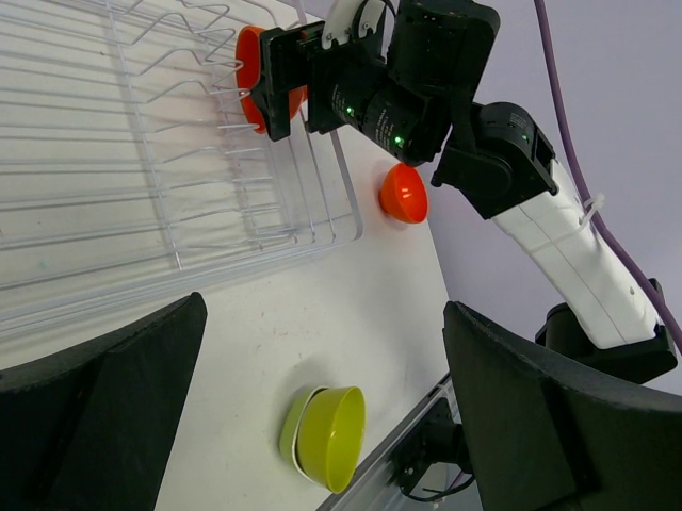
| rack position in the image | (161,161) |
